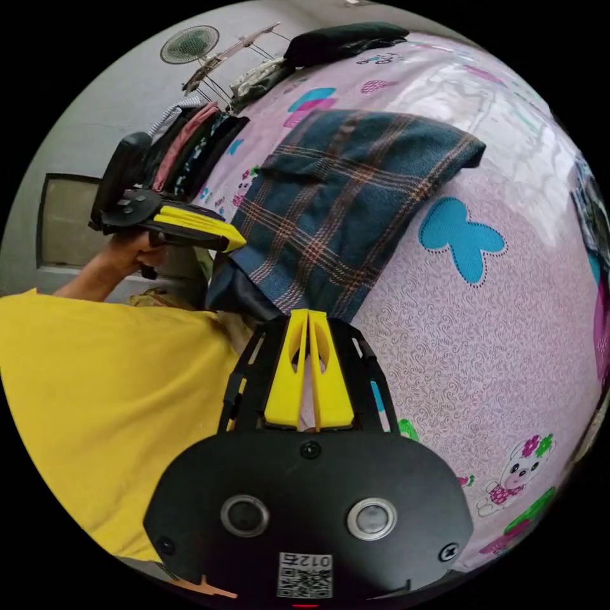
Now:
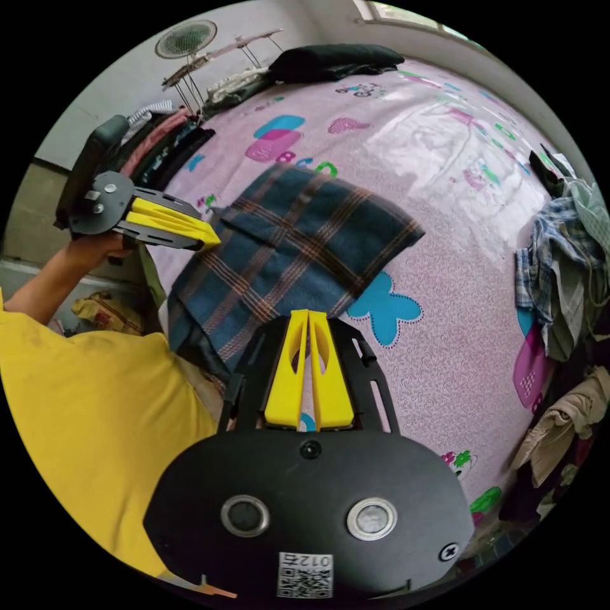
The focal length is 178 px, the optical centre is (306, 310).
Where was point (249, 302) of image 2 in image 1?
[298, 243]
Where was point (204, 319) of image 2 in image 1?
[245, 270]
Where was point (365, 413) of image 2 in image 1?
on the gripper
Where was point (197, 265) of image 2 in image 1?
[240, 219]
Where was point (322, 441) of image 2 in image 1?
on the gripper
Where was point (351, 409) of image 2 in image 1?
on the gripper
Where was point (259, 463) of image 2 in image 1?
on the gripper
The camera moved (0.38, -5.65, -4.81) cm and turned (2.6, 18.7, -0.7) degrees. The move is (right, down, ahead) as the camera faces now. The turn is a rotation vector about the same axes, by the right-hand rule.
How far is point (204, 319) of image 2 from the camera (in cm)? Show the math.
Match in image 1: (245, 270)
Lens distortion: too large to triangulate
Depth by eye ~ 23.2 cm
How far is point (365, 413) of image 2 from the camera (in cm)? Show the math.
Match in image 1: it moves with the camera, so can't triangulate
Depth by eye ~ 5.9 cm
